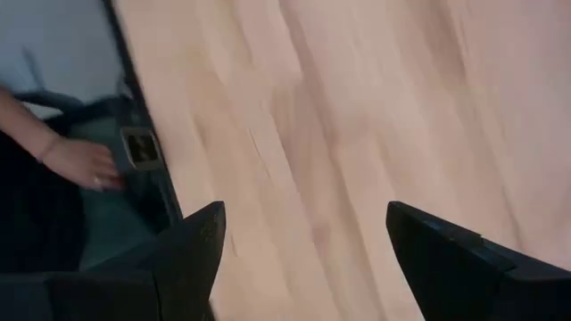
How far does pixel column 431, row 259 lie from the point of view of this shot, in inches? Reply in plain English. Roughly 3.2 inches from the viewpoint.
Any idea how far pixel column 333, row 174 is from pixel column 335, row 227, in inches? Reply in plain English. Straight line: 2.2 inches.
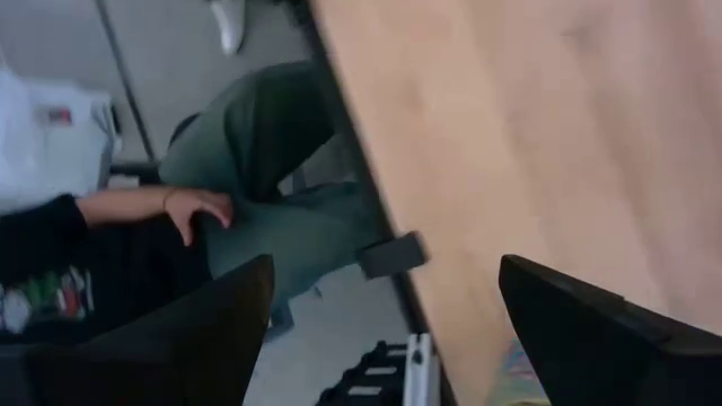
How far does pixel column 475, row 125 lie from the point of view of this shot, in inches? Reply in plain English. Roughly 9.4 inches from the viewpoint.
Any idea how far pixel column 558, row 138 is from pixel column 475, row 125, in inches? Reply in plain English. Straight line: 2.0 inches.
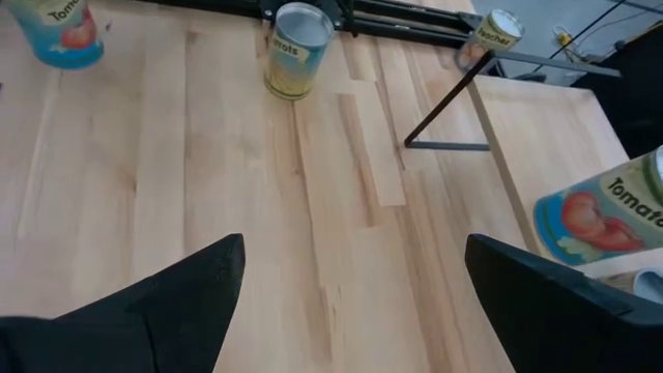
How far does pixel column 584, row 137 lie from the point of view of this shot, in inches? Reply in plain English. Roughly 15.1 inches from the viewpoint.
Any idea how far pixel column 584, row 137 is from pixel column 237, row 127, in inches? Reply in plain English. Straight line: 16.0 inches.
